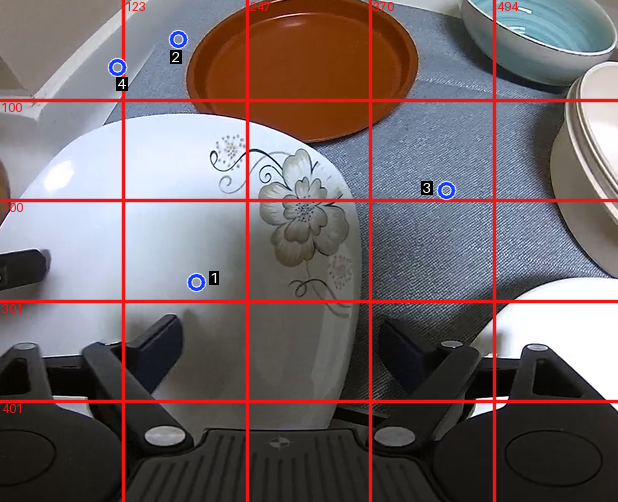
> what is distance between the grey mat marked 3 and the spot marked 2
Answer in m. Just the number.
0.229
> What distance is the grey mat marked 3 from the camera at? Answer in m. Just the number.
0.191
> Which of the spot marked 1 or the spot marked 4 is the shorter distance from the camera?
spot marked 1
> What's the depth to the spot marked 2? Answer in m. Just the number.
0.261
